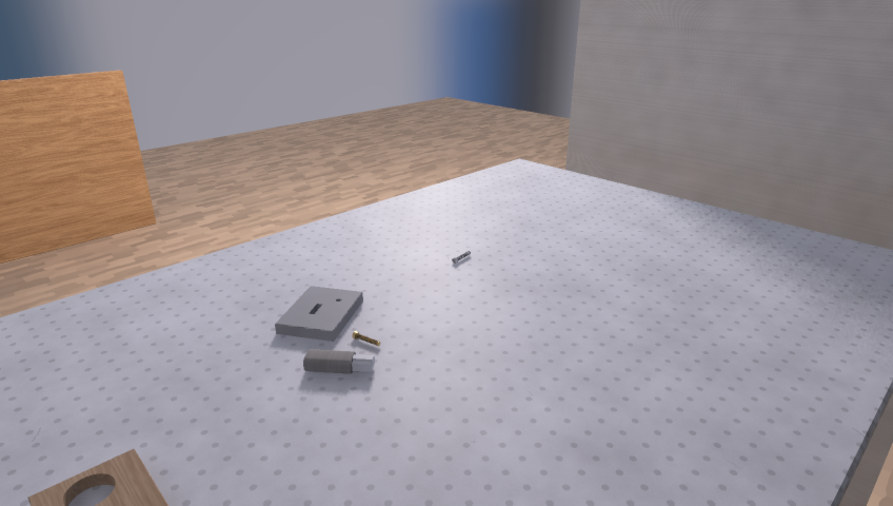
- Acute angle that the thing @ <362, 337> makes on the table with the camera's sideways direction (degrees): 32
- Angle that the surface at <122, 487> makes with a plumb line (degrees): 90
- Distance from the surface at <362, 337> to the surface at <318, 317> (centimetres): 5
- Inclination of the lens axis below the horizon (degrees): 25
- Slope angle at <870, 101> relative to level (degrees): 90
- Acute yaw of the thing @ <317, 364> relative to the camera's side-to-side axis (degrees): 5
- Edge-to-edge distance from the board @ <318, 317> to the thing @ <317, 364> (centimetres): 3
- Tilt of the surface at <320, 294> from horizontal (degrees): 0
